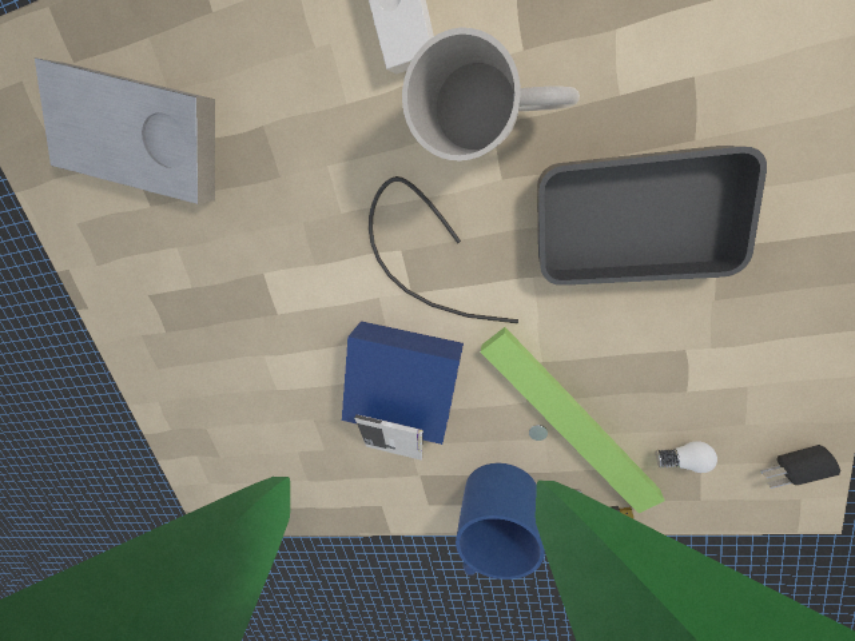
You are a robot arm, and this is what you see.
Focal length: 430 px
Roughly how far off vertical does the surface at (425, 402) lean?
90°
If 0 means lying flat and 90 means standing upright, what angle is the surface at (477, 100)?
0°
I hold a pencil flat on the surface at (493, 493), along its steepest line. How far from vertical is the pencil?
1°
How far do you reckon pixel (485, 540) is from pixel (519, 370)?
200 millimetres
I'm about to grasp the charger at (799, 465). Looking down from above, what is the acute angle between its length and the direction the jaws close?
33°
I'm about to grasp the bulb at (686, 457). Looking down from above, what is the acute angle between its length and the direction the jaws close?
15°
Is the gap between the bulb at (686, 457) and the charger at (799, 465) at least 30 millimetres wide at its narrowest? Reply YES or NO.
YES
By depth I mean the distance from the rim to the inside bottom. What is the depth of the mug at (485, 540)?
70 millimetres
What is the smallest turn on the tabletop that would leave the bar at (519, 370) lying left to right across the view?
45°
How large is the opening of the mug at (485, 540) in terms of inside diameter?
76 millimetres
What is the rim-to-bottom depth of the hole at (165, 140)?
4 millimetres
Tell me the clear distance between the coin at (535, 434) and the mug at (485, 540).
41 millimetres
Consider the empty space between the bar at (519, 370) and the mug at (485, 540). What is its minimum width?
64 millimetres
